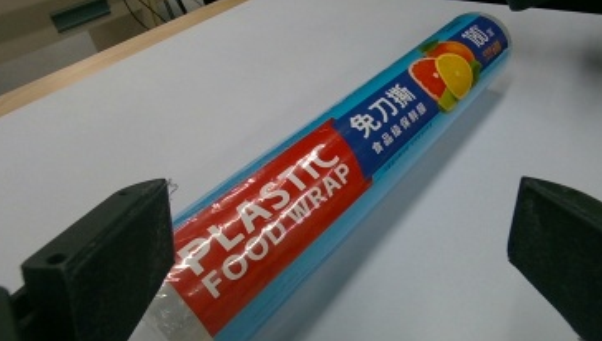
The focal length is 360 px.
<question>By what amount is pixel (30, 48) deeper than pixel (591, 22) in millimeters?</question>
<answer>740 millimeters.</answer>
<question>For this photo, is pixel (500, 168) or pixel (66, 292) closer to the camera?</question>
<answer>Pixel (66, 292).</answer>
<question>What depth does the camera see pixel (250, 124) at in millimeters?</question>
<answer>283 millimeters.</answer>
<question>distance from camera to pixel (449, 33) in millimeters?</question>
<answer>248 millimeters.</answer>
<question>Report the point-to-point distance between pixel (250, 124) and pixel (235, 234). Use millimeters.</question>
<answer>155 millimeters.</answer>
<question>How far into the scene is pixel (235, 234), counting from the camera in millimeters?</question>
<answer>141 millimeters.</answer>
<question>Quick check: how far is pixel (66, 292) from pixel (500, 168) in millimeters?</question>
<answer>243 millimeters.</answer>
